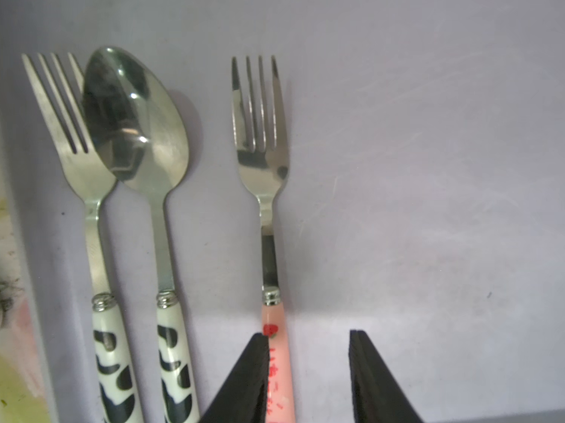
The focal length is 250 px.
Q1. how far forward along the gripper's pointing direction is the pink-handled fork at pixel (x=263, y=155) relative to the finger tips
Give it in centimeters.
A1. 5.2

Q2. Which way in the onboard image, up or down, gets the tool pointing at the pink-handled fork at pixel (x=263, y=155)?
A2. up

Q3. What planar move lines the claw up with the cow-patterned spoon at pixel (x=135, y=123), no forward motion? Give it in centimeters. Use signs: + is right and up.
A3. [-7.0, +6.9]

Q4. Robot, how far forward along the gripper's pointing direction is the cow-patterned spoon at pixel (x=135, y=123) from your fingertips? Give it in centimeters.
A4. 4.3

